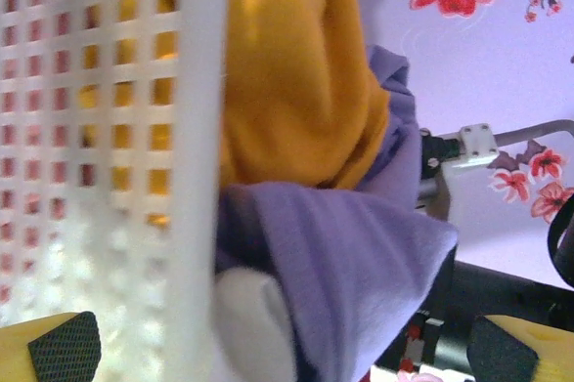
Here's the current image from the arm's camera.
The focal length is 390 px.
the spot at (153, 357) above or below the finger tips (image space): Below
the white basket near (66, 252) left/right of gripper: Left
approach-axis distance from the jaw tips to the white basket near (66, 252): 4 cm
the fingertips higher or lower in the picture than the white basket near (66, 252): Lower
